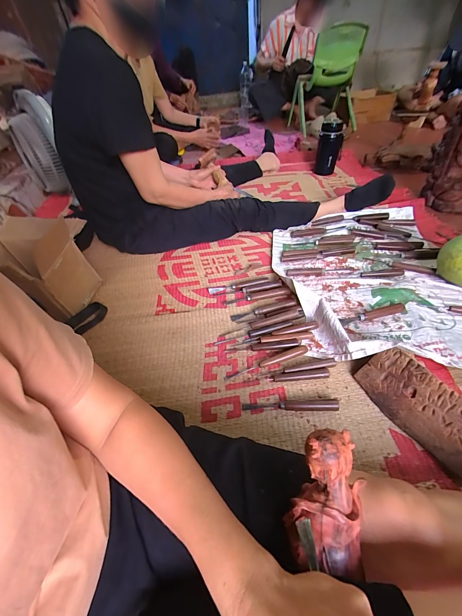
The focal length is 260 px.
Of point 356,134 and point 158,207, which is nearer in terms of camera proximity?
point 158,207

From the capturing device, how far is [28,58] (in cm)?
131.2

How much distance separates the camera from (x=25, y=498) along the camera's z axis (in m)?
0.17

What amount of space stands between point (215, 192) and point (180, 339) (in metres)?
0.53

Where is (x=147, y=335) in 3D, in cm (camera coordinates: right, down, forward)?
(-20.4, 6.7, 62.7)

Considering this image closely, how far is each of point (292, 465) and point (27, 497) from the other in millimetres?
275

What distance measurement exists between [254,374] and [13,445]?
424mm

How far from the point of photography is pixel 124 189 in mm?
695

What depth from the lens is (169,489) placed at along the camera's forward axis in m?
0.23

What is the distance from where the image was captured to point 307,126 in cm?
165.7

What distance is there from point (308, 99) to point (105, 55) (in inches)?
68.10

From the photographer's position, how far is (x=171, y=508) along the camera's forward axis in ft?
0.74

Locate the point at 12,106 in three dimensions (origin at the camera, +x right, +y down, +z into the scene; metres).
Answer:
(-1.072, -0.986, 1.265)

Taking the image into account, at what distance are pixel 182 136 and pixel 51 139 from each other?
2.418 feet

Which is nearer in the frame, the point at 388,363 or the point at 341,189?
the point at 388,363

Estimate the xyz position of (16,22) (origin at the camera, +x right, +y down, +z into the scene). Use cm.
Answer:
(-118.1, -157.4, 142.3)

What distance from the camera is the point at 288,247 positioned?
2.750 feet

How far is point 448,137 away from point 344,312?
0.77m

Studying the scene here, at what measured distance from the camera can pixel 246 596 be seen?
0.18m

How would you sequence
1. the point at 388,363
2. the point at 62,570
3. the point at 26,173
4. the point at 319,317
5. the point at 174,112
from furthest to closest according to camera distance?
the point at 174,112, the point at 26,173, the point at 319,317, the point at 388,363, the point at 62,570

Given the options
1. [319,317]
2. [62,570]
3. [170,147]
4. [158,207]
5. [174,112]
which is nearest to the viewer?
[62,570]

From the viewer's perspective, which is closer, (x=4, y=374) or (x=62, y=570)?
(x=4, y=374)

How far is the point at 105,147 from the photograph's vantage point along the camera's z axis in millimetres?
611
